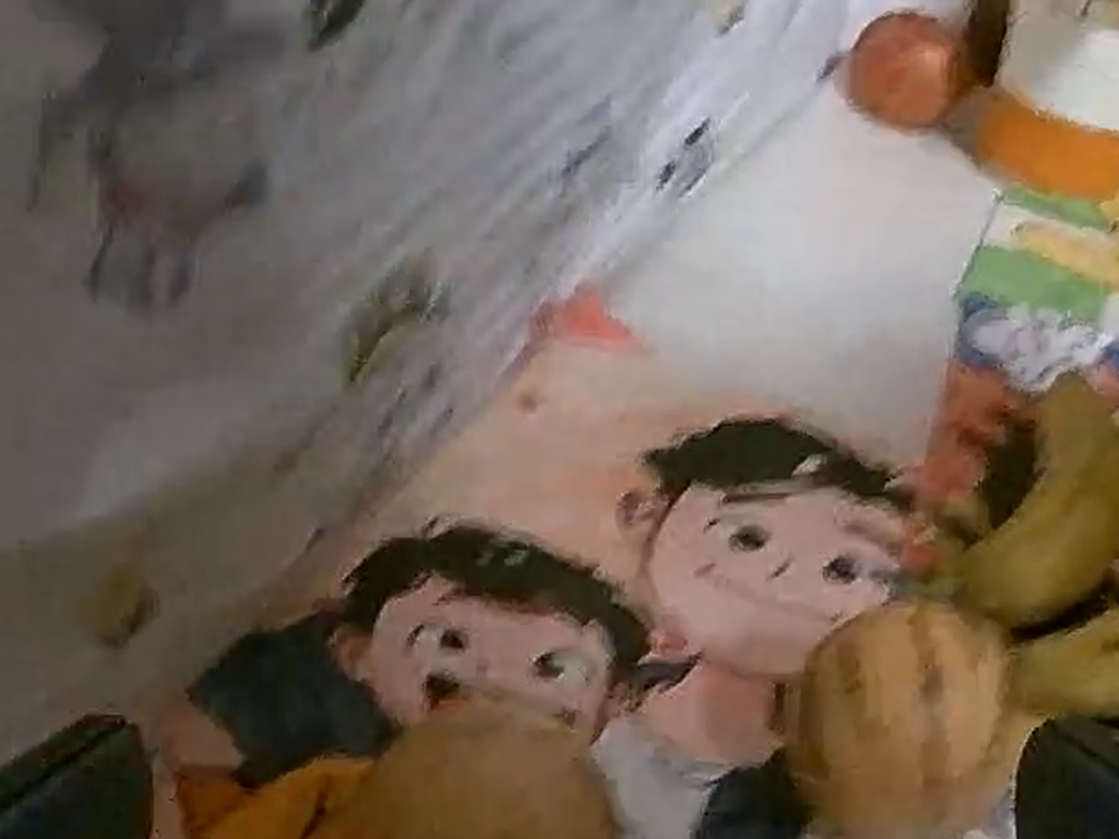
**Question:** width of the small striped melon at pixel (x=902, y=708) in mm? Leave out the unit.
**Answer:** 50

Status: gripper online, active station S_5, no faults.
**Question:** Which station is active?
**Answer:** S_5

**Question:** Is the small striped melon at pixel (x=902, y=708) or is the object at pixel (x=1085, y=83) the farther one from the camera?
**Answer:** object at pixel (x=1085, y=83)

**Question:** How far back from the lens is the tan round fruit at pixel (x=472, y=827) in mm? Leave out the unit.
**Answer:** 220

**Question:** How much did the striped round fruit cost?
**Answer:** Can't tell from the photo.

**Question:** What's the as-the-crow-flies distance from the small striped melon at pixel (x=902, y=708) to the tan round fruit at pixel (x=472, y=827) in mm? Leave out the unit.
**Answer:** 88

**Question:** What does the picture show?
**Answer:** A gripper's view of a surface printed with cartoon children, with a striped round fruit, a tan round object, banana-like yellow objects and other colourful items on it.

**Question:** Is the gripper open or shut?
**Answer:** The gripper is open, with its two dark fingers set wide apart.

